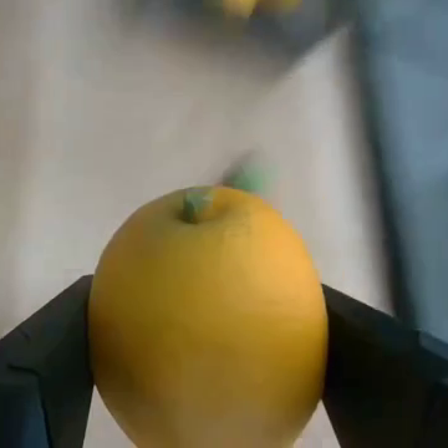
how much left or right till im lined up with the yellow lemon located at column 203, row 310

left: 3 mm

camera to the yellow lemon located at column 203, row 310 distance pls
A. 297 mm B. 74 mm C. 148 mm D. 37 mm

B

